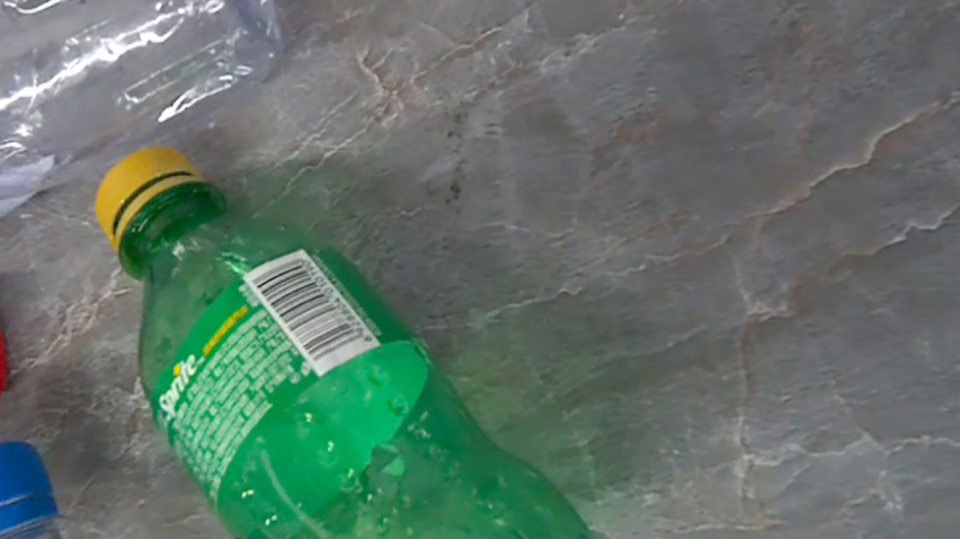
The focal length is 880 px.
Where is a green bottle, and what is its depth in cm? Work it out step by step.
Location: (340, 492)
Opposite edges: (223, 523), (423, 345)
Apparent span = √((423 - 223)² + (523 - 345)²) = 268 px
True span ≈ 5.7 cm
Depth = focal length × true span / apparent span = 880 × 5.7 / 268 = 18.7 cm
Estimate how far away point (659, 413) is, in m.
0.229
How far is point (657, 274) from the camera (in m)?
0.233
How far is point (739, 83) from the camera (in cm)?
23.5
